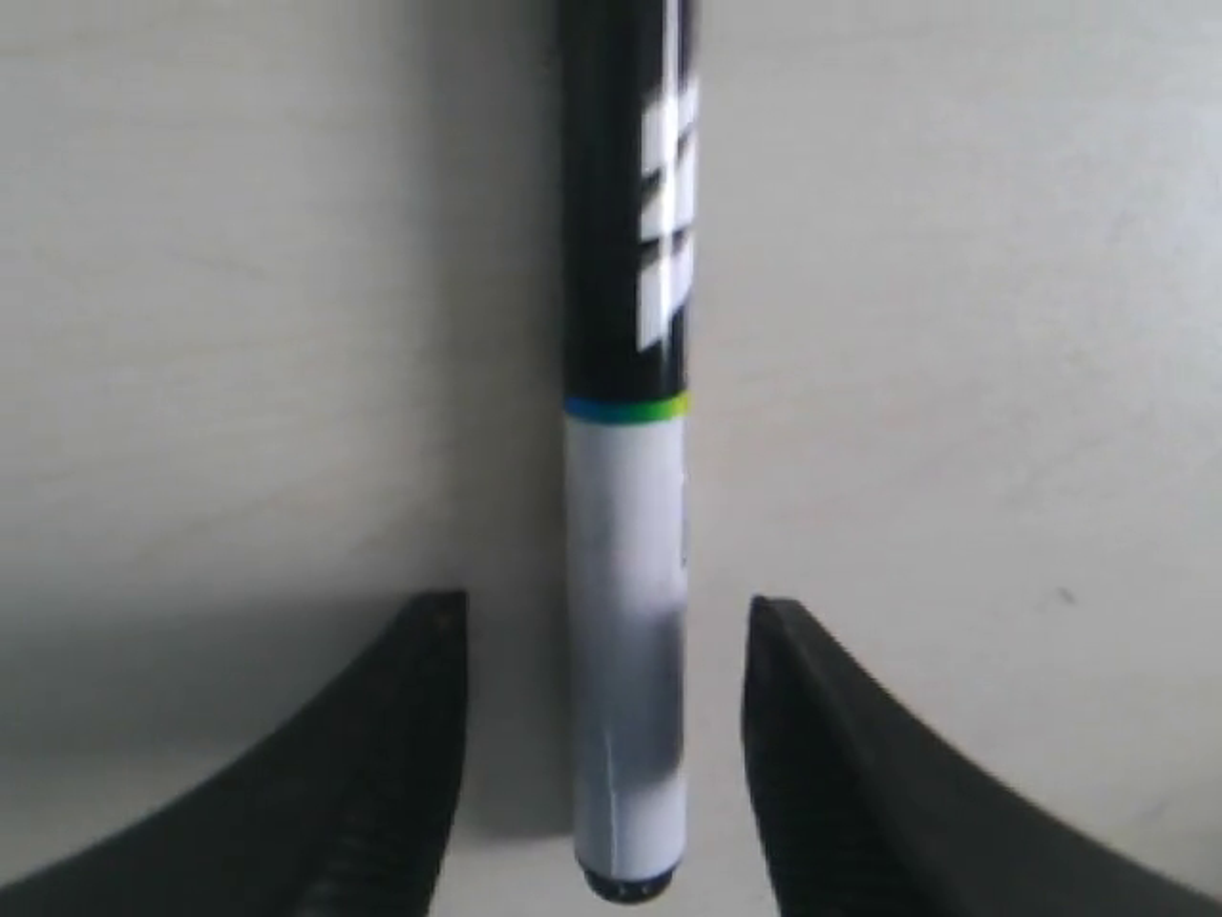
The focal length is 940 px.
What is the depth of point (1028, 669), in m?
0.148
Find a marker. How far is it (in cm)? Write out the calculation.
Position in the image: (629, 575)
Edges: (566, 453), (685, 451)
Apparent size = √((685 - 566)² + (453 - 451)²) = 119 px
Actual size ≈ 1.4 cm
Depth = focal length × actual size / apparent size = 940 × 1.4 / 119 = 11.1 cm
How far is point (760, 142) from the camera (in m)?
0.111
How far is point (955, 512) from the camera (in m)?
0.135
